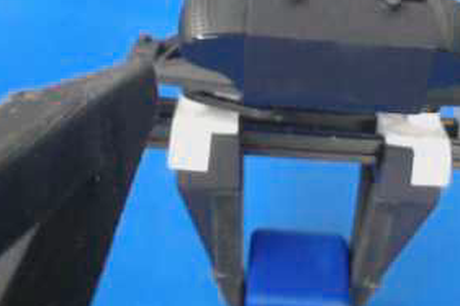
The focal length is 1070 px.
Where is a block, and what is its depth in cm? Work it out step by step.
Pixel: (297, 297)
Endpoints: (244, 292), (351, 302)
Span in the image = √((351 - 244)² + (302 - 292)²) = 107 px
Actual span ≈ 4.2 cm
Depth = focal length × actual span / span in the image = 1070 × 4.2 / 107 = 42.0 cm
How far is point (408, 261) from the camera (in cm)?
48.8
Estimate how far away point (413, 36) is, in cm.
30.0
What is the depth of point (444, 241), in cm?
50.0
